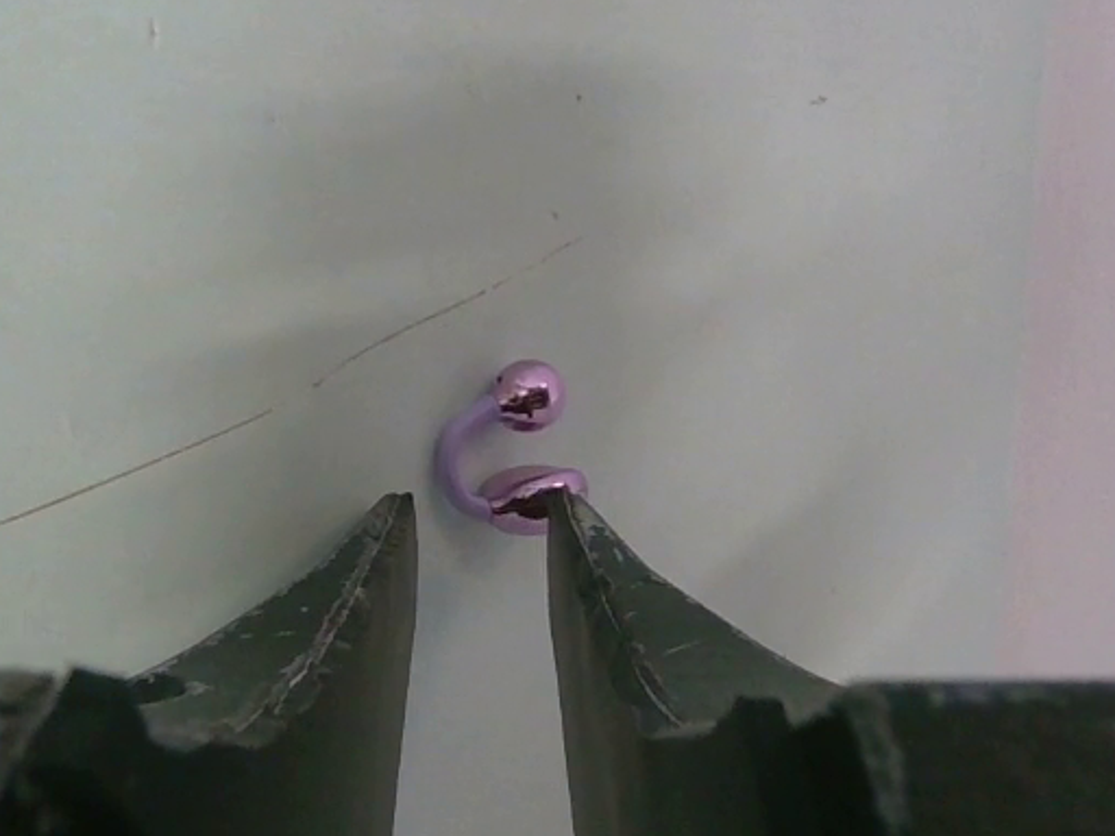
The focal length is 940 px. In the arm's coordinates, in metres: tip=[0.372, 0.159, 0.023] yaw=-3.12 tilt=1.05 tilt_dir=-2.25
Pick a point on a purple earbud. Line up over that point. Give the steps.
Purple earbud: at (528, 395)
Where the gripper would land: (424, 499)
Offset right in the image ≈ 0.020 m
Offset up in the image ≈ 0.016 m
Image right, in the arm's axes = (cos(yaw), sin(yaw)) = (cos(-3.12), sin(-3.12)) = (-1.000, -0.022)
Image up, in the arm's axes = (-sin(yaw), cos(yaw)) = (0.022, -1.000)
Move = offset right · image right + offset up · image up = 0.020 · (-1.000, -0.022) + 0.016 · (0.022, -1.000) = (-0.020, -0.016) m
Target = tip + move = (0.372, 0.159) + (-0.020, -0.016) = (0.352, 0.143) m
Distance to move = √((-0.020)² + (-0.016)²) = 0.026 m
Already lined up (within 0.02 m)? 0.026 ≥ 0.02, so no
